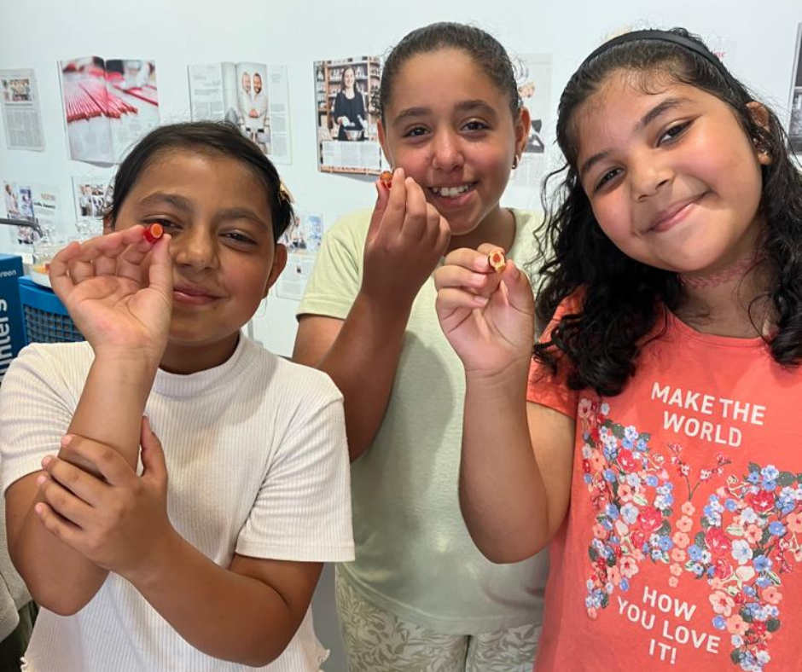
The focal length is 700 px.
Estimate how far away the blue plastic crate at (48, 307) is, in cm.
146.1
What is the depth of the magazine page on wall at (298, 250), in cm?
201.2
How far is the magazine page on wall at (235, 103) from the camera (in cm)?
197.1
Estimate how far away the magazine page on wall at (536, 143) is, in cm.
159.7
